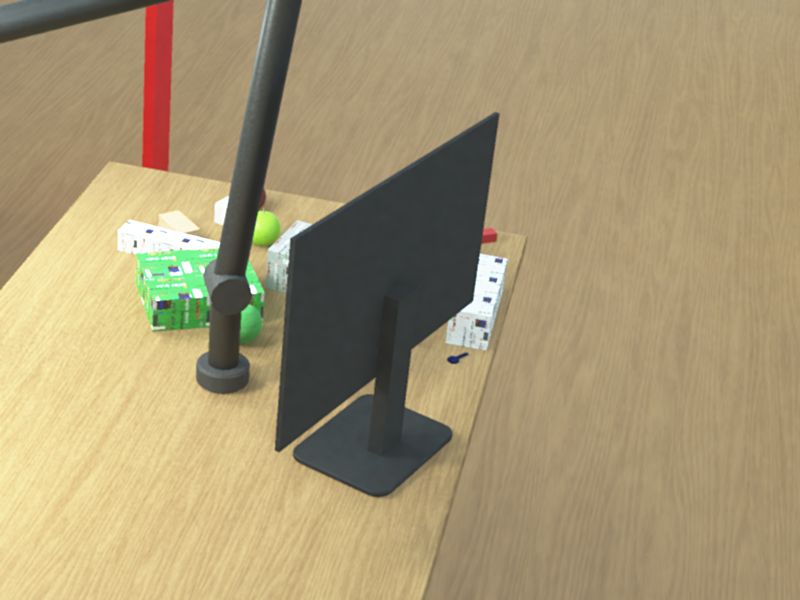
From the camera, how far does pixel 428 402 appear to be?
263.7cm

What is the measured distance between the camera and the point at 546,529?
3.668 metres

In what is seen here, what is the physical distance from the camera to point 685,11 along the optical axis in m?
6.667

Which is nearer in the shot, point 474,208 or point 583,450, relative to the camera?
point 474,208

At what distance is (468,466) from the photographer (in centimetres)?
384.4

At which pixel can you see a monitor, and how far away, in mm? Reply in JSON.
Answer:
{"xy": [380, 312], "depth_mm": 2368}

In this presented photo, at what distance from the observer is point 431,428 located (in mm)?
2558

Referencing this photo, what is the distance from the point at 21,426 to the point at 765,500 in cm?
198.1

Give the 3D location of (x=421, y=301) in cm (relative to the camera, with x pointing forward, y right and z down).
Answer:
(247.7, 3.2, 0.2)

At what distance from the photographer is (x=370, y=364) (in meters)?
2.400

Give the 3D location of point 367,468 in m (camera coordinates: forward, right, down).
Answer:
(2.452, -0.048, 0.248)

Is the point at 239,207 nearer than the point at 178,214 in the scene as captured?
Yes

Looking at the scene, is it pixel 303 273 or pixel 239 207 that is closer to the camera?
pixel 303 273

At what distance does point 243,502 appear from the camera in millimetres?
2370

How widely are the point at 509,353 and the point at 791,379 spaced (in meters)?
0.736

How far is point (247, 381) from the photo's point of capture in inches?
103.17

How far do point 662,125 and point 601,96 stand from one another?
27.8 cm

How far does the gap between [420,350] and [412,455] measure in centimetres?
31.5
